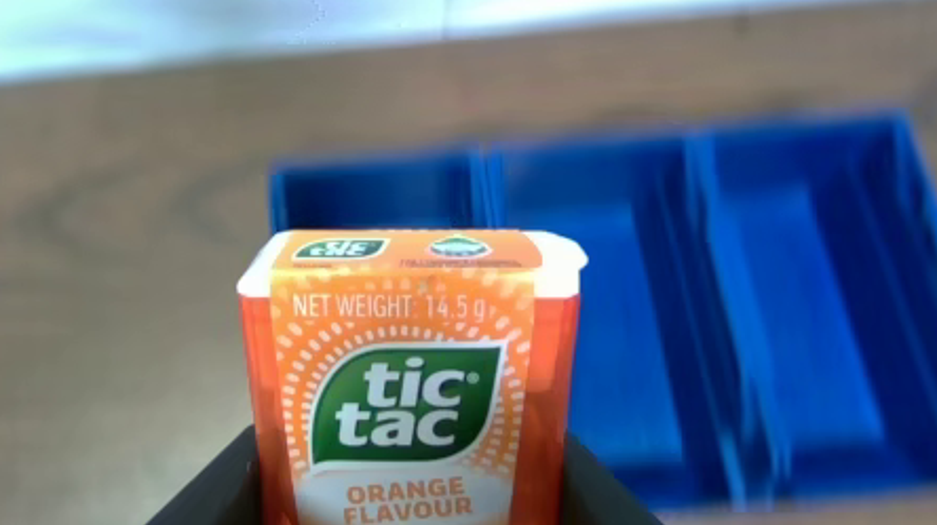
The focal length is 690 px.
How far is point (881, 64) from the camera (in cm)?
42.7
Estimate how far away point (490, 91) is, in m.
0.425
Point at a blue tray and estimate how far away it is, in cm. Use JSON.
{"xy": [834, 467], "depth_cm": 32.6}
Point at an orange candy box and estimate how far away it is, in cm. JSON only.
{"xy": [412, 363], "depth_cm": 6.8}
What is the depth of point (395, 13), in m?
0.408
